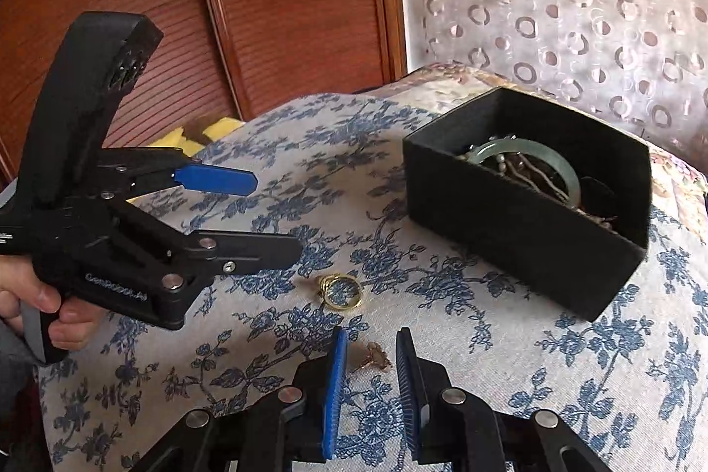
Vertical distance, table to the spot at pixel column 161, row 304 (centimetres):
6.7
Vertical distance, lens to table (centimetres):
12.9
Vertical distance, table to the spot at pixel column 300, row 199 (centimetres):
0.0
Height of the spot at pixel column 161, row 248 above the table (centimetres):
7.1
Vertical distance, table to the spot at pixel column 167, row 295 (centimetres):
7.1
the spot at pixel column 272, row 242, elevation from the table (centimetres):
4.0
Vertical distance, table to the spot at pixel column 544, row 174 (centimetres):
2.6
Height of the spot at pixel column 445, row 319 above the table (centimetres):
0.0
